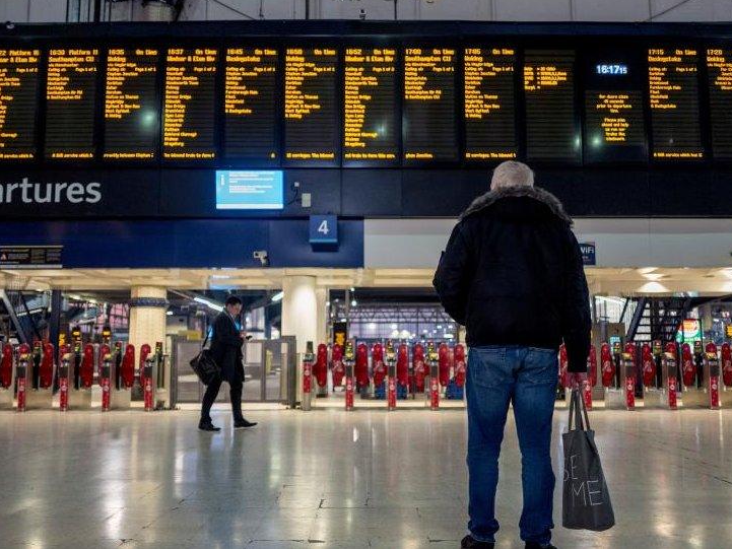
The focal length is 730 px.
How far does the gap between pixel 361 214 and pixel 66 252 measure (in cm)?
467

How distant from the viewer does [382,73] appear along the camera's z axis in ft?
36.7

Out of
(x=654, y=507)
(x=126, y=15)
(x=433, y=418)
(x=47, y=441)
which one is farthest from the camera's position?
(x=126, y=15)

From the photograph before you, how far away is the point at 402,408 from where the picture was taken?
12.5 meters

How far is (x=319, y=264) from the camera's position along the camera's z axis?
11.4m

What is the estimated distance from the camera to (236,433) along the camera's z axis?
26.8 ft

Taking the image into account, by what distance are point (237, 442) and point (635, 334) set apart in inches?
696

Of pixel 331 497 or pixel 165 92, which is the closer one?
pixel 331 497

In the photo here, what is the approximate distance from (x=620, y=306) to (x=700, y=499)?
965 inches

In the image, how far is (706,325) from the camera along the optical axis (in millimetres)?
27645

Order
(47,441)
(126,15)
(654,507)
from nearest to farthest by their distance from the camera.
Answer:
(654,507)
(47,441)
(126,15)

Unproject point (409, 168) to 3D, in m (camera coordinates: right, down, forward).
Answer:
(0.67, -1.63, 11.20)

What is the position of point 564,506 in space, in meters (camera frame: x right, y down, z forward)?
(0.84, 0.98, 3.08)

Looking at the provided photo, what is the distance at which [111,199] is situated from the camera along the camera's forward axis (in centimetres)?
1125

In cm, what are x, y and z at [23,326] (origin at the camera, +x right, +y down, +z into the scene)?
(-1177, 178, 2500)

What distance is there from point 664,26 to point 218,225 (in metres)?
7.68

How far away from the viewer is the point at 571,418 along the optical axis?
346 cm

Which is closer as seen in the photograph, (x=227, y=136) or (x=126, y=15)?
(x=227, y=136)

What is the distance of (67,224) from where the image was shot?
37.5ft

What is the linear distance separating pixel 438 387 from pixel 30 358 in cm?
698

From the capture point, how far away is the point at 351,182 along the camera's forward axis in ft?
36.8

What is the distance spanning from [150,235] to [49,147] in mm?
2010

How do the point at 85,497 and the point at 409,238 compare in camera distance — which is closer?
the point at 85,497
